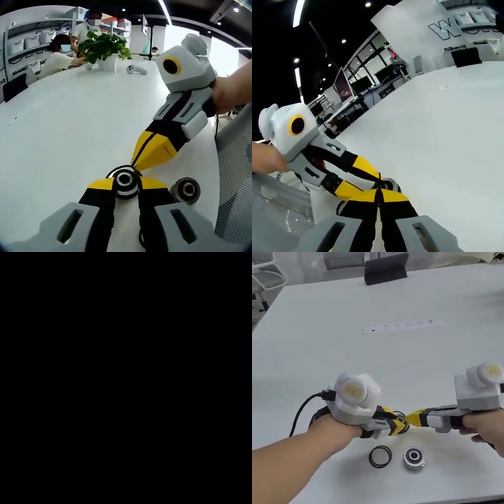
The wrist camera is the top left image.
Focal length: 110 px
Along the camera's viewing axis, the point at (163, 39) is 364.4 centimetres out.
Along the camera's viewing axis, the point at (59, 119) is 25.1 centimetres out.
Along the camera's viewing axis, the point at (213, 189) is 11.6 centimetres out.
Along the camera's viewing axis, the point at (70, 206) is 4.9 centimetres out.
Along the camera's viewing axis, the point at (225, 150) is 18.0 centimetres out.
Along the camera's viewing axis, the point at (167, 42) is 366.2 centimetres out.
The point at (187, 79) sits 11.9 centimetres from the camera.
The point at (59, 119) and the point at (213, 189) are 36.0 centimetres apart.
